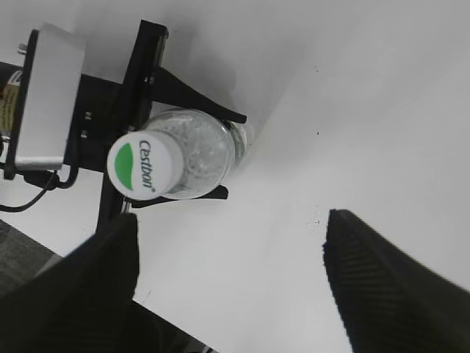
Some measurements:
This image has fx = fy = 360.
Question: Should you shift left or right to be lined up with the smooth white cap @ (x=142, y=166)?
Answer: Left

